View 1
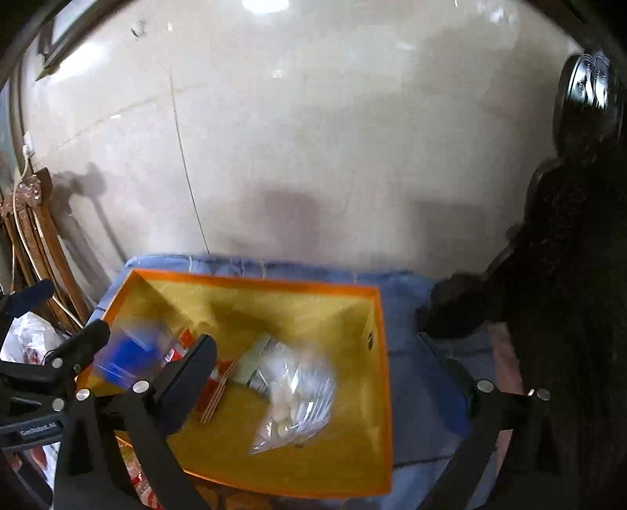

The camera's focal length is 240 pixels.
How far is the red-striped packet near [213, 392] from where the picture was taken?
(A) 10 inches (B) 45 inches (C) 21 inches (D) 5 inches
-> (A) 10 inches
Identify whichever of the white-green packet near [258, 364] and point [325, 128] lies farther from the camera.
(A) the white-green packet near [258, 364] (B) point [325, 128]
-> (A) the white-green packet near [258, 364]
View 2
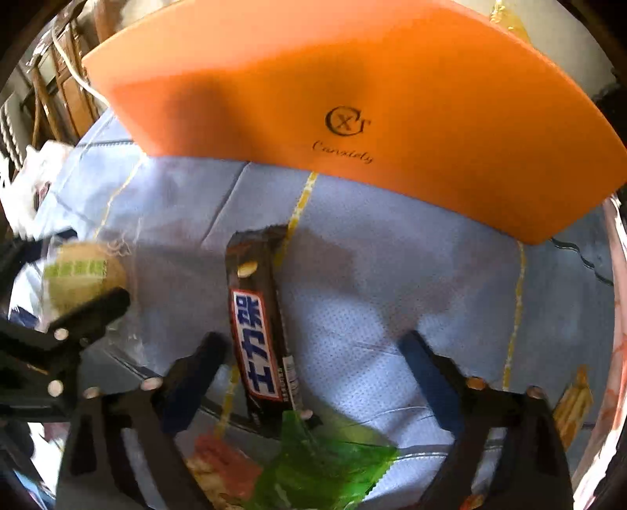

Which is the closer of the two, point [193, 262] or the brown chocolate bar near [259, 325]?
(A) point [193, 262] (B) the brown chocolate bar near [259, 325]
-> (B) the brown chocolate bar near [259, 325]
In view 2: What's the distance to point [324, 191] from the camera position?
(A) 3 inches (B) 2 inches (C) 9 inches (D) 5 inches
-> (D) 5 inches
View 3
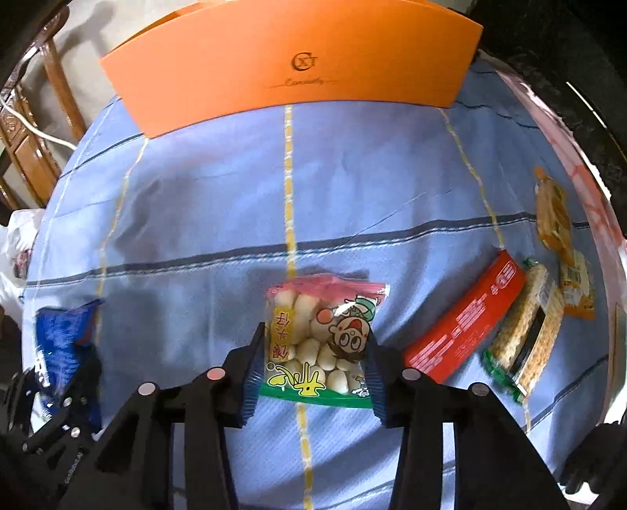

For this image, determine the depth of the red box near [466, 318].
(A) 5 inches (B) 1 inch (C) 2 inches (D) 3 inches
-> (A) 5 inches
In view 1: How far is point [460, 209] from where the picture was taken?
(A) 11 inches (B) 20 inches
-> (A) 11 inches
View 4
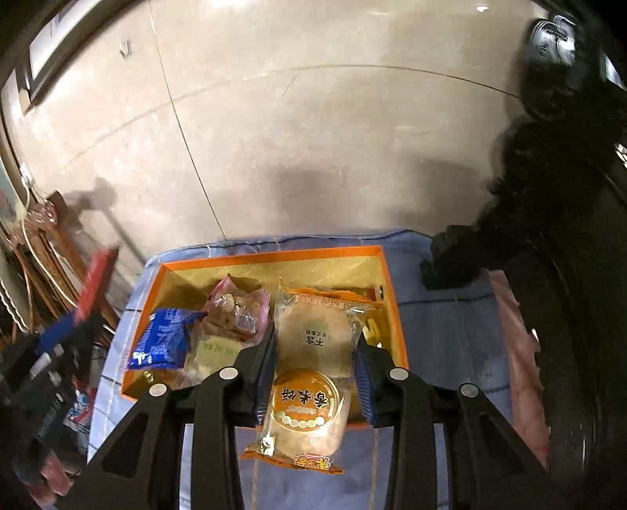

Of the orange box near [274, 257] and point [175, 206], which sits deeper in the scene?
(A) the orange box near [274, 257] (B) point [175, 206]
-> (B) point [175, 206]
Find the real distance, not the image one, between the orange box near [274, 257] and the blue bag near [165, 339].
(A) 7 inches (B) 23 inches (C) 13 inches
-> (A) 7 inches
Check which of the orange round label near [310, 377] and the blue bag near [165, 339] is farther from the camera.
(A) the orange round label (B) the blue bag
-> (B) the blue bag
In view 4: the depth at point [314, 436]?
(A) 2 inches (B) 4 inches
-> (B) 4 inches
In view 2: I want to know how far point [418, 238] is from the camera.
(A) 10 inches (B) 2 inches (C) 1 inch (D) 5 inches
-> (D) 5 inches
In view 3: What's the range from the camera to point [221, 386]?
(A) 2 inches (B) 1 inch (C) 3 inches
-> (C) 3 inches
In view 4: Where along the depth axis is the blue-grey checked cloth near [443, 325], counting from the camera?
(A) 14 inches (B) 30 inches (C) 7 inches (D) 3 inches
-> (A) 14 inches
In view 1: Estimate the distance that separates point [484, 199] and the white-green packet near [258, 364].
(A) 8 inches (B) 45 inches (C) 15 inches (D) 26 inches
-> (C) 15 inches
